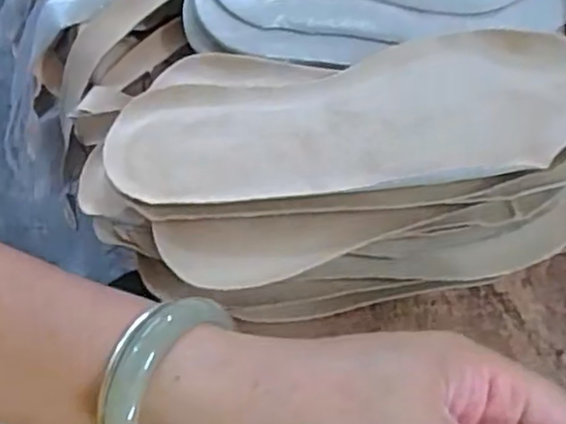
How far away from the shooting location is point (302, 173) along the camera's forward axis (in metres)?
0.321

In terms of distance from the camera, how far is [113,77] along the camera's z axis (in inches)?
16.89

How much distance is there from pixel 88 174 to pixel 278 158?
9.9 cm

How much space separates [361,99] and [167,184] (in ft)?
0.359

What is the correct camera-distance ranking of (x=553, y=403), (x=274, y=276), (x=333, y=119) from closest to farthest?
(x=553, y=403), (x=274, y=276), (x=333, y=119)

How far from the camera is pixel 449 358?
233 millimetres

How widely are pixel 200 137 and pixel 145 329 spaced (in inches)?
4.66

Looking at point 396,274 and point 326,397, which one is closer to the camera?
point 326,397

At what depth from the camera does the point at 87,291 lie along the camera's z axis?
10.58 inches

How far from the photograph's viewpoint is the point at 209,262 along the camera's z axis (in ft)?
1.023

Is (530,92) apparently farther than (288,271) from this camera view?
Yes

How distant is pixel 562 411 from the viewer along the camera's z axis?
0.778 feet

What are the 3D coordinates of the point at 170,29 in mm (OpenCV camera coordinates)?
(-73, -118, 438)

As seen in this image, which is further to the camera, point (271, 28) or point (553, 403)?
point (271, 28)

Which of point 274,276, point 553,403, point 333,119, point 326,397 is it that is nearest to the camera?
point 326,397

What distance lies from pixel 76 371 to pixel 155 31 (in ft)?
0.854

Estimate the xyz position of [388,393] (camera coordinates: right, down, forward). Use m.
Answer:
(0.031, 0.055, 0.215)

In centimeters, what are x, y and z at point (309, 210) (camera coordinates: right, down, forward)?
(1.1, -0.1, 31.8)

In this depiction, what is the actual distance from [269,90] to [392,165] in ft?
0.246

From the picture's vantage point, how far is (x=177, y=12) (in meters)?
0.443

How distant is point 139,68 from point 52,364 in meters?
0.234

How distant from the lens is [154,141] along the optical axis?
0.333 m

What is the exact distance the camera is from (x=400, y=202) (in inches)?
12.83
